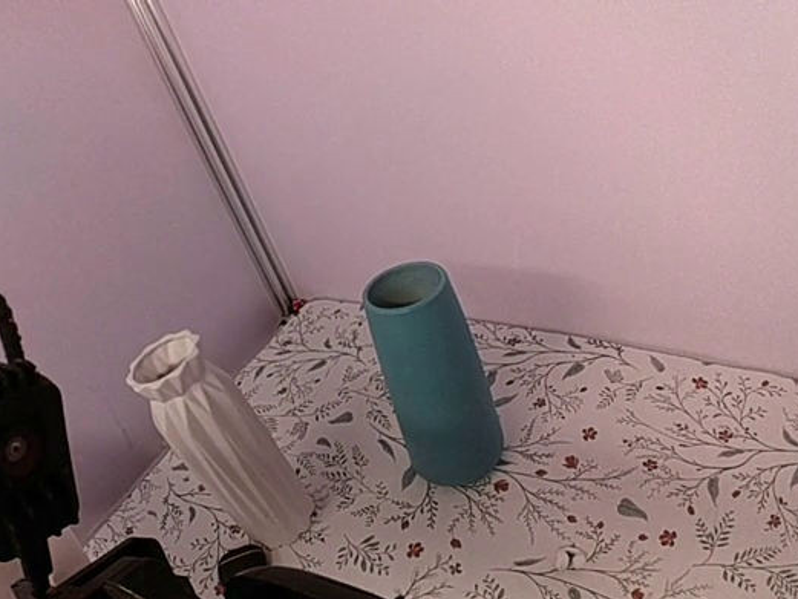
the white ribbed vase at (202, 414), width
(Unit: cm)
7 cm

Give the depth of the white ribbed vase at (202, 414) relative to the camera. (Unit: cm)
41 cm

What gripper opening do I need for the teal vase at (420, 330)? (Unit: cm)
8 cm

